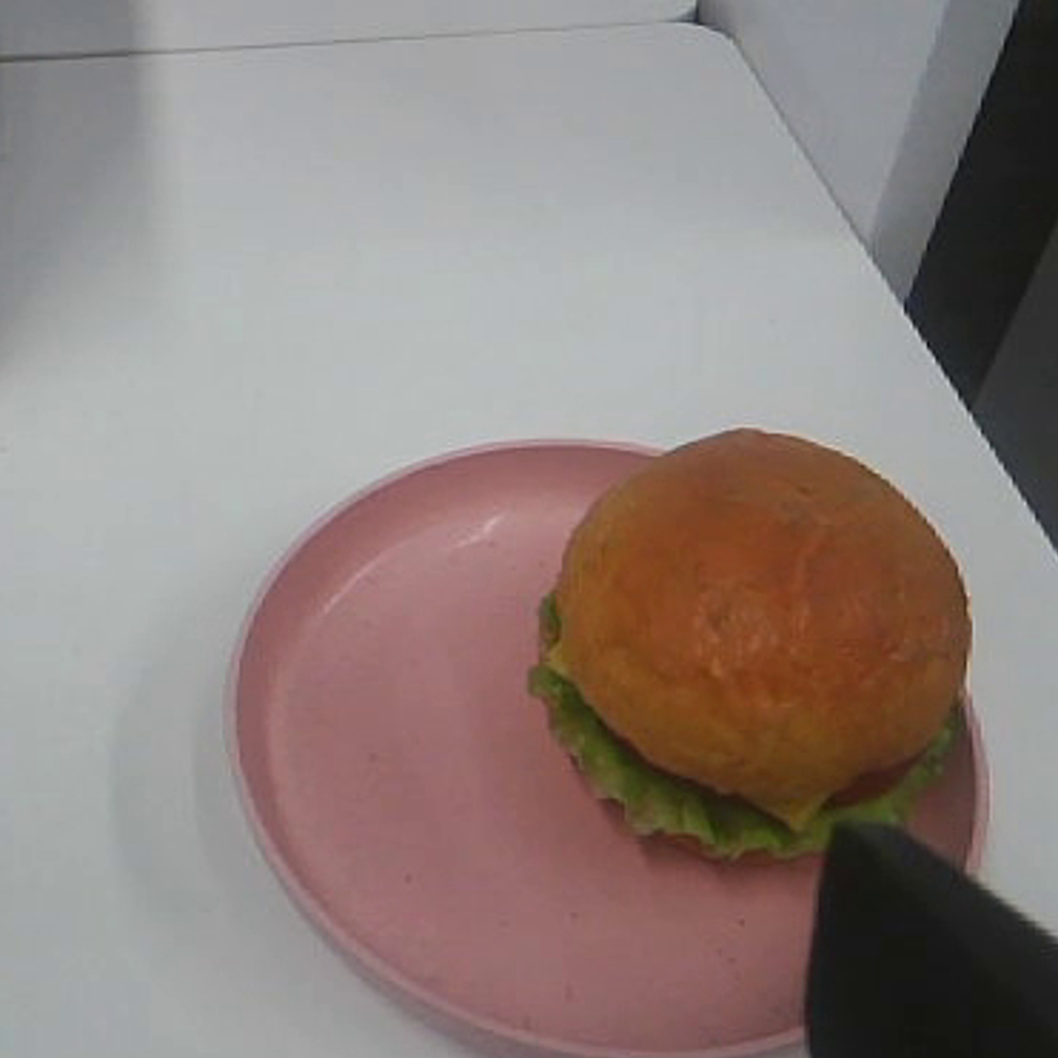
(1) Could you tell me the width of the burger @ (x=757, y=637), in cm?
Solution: Around 10.2cm.
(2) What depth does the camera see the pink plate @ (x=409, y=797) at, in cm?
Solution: Around 38.3cm.
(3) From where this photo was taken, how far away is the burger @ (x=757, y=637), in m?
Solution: Around 0.314m.
